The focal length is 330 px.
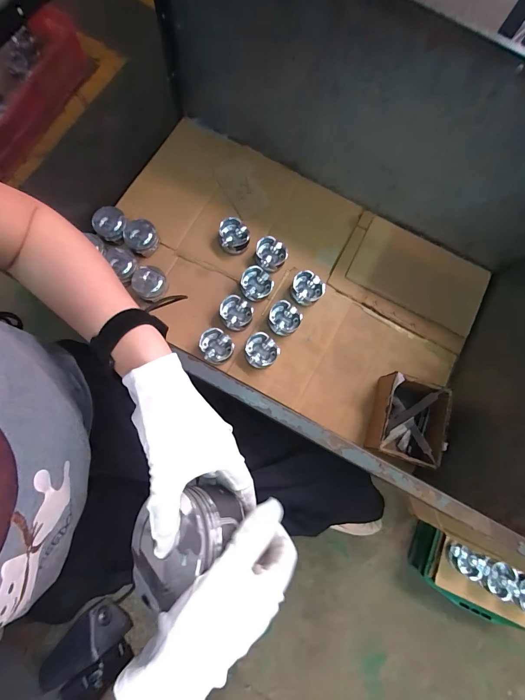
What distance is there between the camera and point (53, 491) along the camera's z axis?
0.845 feet

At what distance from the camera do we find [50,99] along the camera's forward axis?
45.94 inches

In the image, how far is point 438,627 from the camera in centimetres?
93.4

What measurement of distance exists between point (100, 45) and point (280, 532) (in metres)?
1.689

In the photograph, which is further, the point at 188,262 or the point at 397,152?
the point at 188,262

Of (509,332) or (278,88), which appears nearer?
(278,88)

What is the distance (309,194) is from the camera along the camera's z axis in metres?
0.982

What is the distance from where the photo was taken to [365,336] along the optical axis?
0.896 meters

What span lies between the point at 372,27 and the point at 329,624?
1.373m

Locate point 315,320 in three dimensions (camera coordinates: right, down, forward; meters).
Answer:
(0.144, -0.079, 0.889)

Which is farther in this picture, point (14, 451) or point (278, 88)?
point (278, 88)

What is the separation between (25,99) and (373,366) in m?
1.467

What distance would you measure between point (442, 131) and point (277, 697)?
4.735 ft

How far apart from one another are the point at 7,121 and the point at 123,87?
0.467 metres

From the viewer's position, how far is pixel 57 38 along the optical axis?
1066 mm

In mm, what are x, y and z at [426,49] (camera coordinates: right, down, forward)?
(286, -523, 572)

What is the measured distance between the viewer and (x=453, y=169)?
733 mm

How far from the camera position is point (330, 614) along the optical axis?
3.120 ft

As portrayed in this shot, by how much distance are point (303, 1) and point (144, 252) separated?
0.617 m

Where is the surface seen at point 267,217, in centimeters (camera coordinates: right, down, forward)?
(1.6, -38.1, 94.7)

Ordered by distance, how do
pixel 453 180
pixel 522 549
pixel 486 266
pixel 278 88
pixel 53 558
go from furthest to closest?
pixel 486 266
pixel 278 88
pixel 453 180
pixel 522 549
pixel 53 558

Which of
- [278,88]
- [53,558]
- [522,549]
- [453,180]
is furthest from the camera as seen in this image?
[278,88]

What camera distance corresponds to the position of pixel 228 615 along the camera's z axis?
22.4 centimetres
